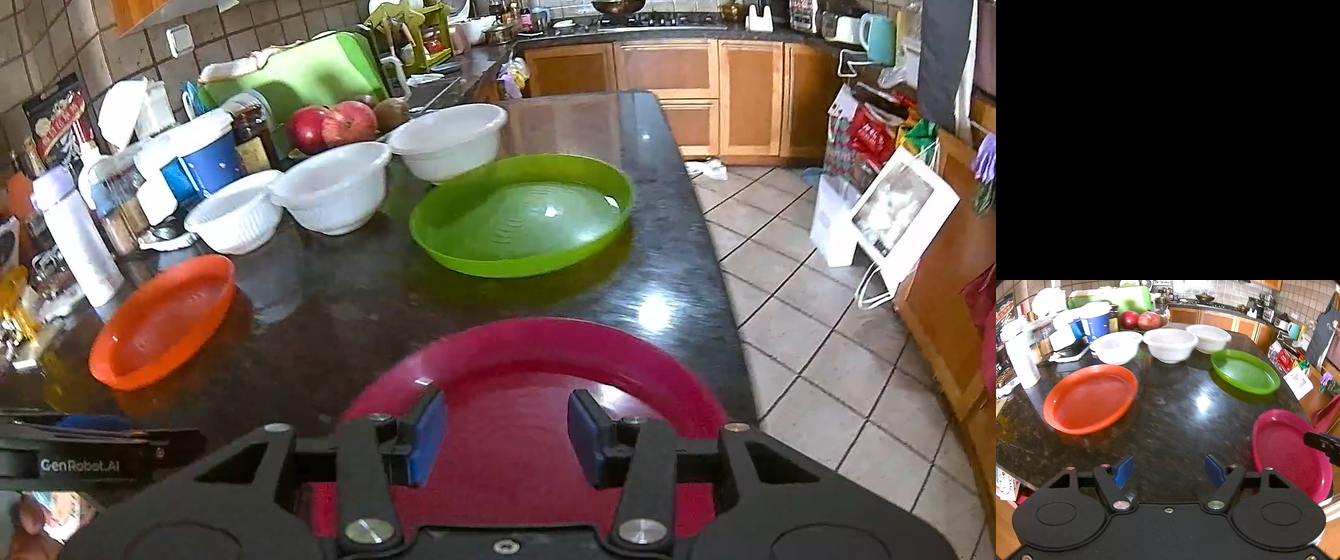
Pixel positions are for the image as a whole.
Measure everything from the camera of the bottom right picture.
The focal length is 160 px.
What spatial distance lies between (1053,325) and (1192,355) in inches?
17.76

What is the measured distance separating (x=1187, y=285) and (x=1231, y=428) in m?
3.103

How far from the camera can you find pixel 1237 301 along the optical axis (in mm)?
2231

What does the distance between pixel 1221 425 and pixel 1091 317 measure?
0.393 metres

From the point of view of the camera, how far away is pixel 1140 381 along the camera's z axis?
1.041ft

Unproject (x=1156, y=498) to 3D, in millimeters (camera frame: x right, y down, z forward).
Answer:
(-16, 91, 171)

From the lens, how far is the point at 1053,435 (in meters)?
0.217

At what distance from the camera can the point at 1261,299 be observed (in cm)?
198.5

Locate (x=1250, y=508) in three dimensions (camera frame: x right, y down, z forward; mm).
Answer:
(33, 36, 53)

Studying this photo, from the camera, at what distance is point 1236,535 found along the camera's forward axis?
41mm

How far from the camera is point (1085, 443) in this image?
0.213 m

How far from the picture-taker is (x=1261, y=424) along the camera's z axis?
237 millimetres

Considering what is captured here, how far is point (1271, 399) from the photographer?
0.308 m

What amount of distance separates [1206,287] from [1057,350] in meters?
2.987

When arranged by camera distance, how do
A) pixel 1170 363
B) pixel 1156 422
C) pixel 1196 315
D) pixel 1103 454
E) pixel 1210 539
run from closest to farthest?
pixel 1210 539
pixel 1103 454
pixel 1156 422
pixel 1170 363
pixel 1196 315

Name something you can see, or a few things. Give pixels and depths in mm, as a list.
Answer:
- tabletop (1172,418): 255 mm
- pink plate (1288,452): 212 mm
- orange plate (1090,398): 277 mm

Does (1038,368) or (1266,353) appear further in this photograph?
(1266,353)

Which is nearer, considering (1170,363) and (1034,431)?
(1034,431)
